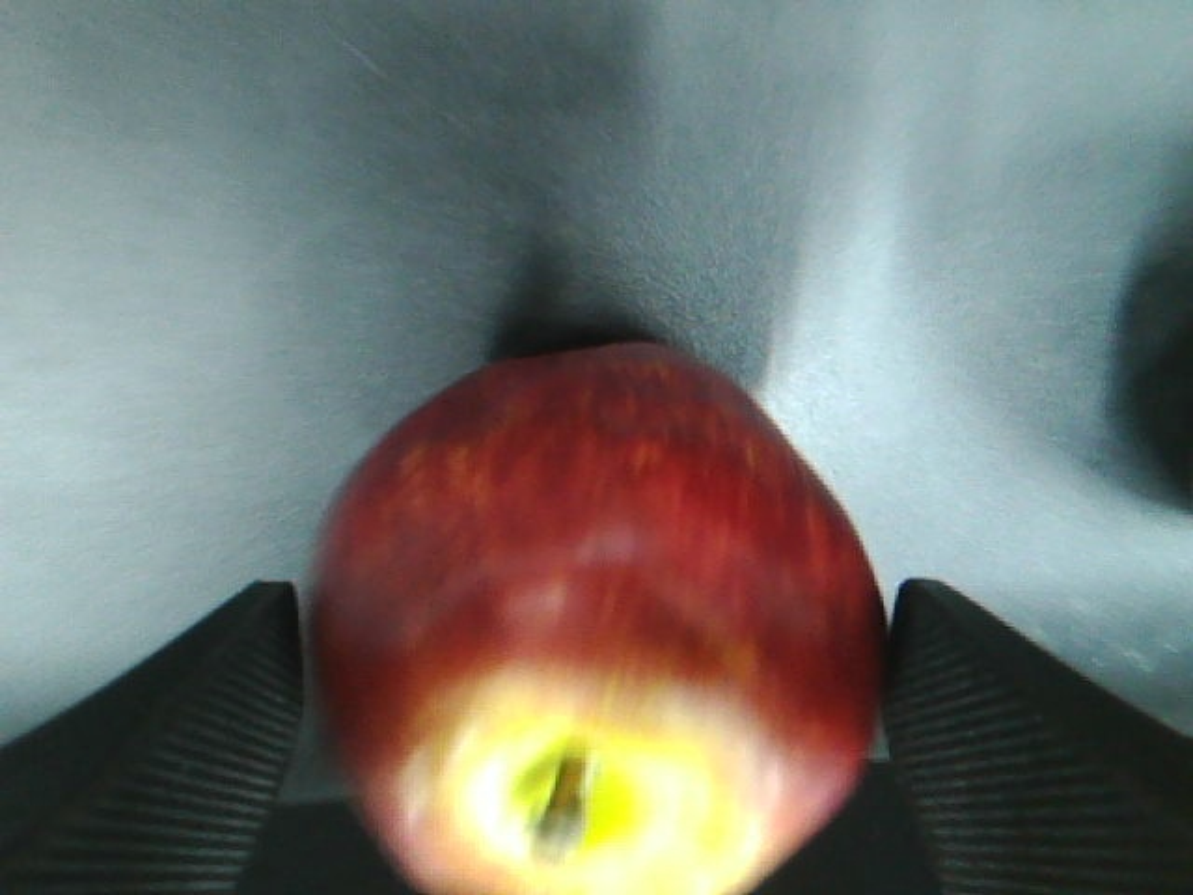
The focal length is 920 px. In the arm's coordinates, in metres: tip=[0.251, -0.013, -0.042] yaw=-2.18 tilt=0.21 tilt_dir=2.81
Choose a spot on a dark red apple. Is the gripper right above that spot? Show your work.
Dark red apple: pixel (597, 618)
Going straight down, the gripper lands at: (594, 652)
Offset right in the image: about -0.001 m
Offset up in the image: about 0.021 m
Image right, in the arm's axes = (cos(yaw), sin(yaw)) = (cos(-2.18), sin(-2.18)) = (-0.572, -0.820)
Image up, in the arm's axes = (-sin(yaw), cos(yaw)) = (0.820, -0.572)
Move = offset right * image right + offset up * image up = -0.001 * (-0.572, -0.820) + 0.021 * (0.820, -0.572) = (0.018, -0.011) m
Target = tip + move = (0.251, -0.013) + (0.018, -0.011) = (0.269, -0.024) m
Length of the move = sqrt(0.018^2 + (-0.011)^2) = 0.021 m
Lined up (within 0.02 m)? 0.021 >= 0.02, so no
